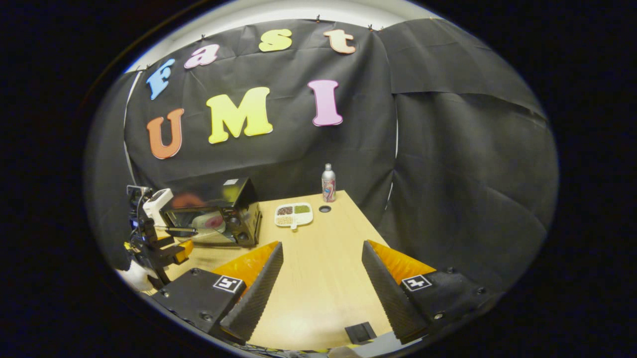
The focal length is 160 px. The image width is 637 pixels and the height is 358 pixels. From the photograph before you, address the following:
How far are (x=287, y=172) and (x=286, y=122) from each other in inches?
11.02

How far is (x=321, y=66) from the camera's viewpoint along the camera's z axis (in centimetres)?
62.4

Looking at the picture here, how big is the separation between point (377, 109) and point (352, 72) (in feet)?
0.913

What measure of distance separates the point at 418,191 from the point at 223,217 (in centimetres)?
86.5

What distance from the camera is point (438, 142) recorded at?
1.783 feet

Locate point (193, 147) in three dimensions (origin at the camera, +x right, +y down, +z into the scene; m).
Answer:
(-0.646, -0.203, 0.600)

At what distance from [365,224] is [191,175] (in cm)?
88.3

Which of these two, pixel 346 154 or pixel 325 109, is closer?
pixel 325 109

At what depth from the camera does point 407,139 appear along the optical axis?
2.410 feet

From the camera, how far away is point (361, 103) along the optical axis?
2.389 feet

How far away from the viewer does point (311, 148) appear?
0.765 m

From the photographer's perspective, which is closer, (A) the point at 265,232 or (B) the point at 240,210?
(B) the point at 240,210

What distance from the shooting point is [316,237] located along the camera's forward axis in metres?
0.511

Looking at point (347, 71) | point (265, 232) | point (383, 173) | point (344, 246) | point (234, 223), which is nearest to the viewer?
point (234, 223)

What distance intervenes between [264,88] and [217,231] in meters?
0.750

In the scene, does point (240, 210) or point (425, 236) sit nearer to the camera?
point (240, 210)

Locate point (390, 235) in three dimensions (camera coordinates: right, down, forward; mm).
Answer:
(489, 416, 963)

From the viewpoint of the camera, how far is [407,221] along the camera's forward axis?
2.644 feet

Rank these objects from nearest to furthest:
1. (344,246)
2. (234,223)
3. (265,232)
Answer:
1. (234,223)
2. (344,246)
3. (265,232)

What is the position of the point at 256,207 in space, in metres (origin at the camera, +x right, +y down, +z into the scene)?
(-0.253, 0.114, 0.586)

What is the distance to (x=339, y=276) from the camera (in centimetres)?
35.1

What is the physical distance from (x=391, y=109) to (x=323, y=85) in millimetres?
409

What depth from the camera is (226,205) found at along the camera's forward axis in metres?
0.389
